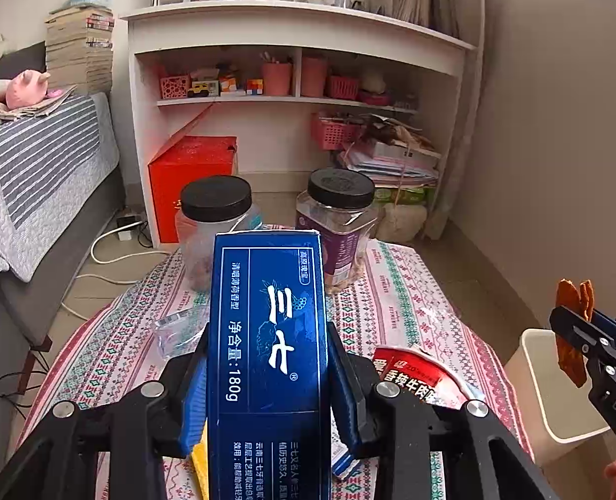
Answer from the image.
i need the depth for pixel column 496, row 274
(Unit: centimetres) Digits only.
88.3
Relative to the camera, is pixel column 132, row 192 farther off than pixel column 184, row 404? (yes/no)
Yes
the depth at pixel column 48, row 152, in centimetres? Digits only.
52.5
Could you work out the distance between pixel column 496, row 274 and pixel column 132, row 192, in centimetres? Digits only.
141.7
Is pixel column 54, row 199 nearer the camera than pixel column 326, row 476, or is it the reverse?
pixel column 326, row 476
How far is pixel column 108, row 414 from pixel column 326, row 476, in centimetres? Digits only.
7.2
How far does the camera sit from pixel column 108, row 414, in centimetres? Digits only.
6.3
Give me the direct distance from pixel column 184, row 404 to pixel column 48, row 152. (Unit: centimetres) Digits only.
80.5
